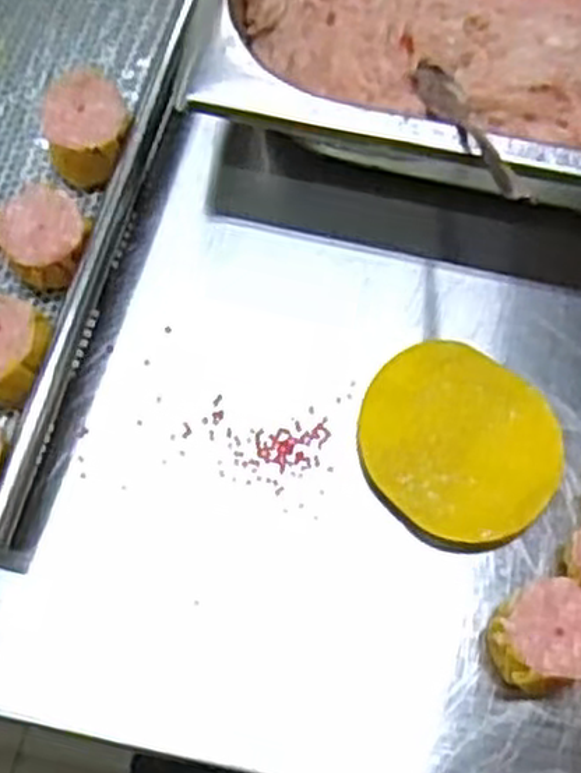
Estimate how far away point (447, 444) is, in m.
0.392
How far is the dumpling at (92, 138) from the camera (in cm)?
42.6
